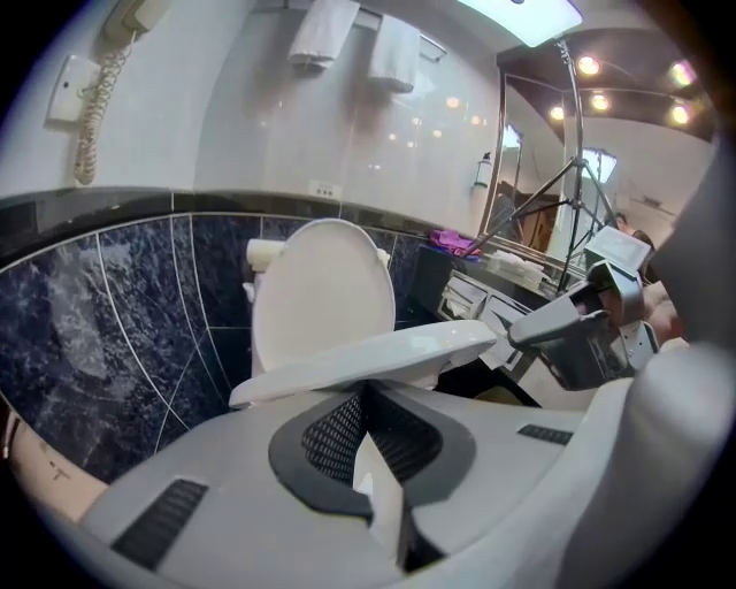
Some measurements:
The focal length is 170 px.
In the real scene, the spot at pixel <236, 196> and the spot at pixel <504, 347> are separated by 848 millimetres, point to point.
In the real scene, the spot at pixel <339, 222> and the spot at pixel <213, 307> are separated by 541 millimetres, point to point.
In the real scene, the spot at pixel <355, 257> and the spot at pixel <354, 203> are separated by 240 millimetres, point to point.
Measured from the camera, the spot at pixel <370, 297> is 442 millimetres away.
